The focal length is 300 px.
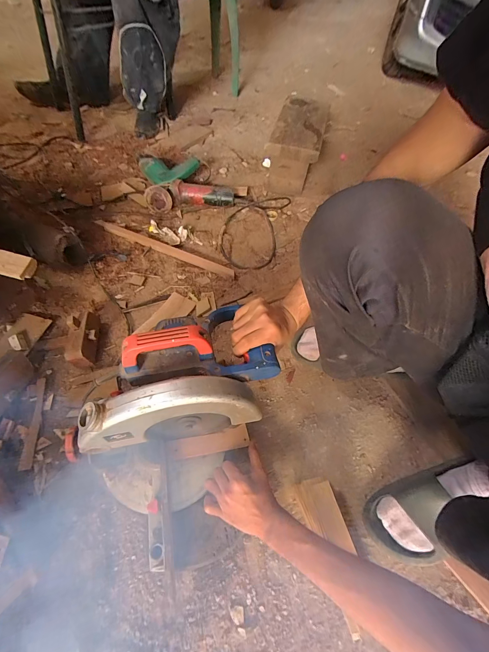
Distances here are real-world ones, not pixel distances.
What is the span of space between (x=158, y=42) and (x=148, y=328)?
989 millimetres

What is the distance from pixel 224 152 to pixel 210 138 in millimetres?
129

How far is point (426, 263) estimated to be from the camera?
28.1cm

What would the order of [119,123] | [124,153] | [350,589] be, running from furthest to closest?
[119,123], [124,153], [350,589]

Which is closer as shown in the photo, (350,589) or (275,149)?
(350,589)

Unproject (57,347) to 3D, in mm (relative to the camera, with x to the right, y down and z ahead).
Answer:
(-430, 49, 636)

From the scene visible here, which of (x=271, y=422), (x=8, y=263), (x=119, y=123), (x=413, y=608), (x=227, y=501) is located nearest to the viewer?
(x=413, y=608)

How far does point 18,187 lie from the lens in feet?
3.159

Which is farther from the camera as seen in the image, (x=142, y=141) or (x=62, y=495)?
(x=142, y=141)

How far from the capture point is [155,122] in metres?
1.240

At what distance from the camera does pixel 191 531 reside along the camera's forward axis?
439 millimetres

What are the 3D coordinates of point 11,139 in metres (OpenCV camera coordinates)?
(-0.955, -0.755, 1.157)

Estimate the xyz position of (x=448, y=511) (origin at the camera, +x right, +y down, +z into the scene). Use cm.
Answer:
(26.8, 24.8, 40.9)

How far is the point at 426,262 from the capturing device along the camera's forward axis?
0.920 ft

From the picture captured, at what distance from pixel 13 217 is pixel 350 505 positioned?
1144mm

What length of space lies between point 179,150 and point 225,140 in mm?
198

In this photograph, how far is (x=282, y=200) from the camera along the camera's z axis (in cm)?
99.7

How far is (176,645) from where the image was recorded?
0.395 meters

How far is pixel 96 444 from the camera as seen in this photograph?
0.408 meters

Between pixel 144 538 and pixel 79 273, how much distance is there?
0.676 metres

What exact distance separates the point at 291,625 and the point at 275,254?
2.621ft

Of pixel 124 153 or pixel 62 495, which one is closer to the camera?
pixel 62 495

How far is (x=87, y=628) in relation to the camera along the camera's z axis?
1.283ft
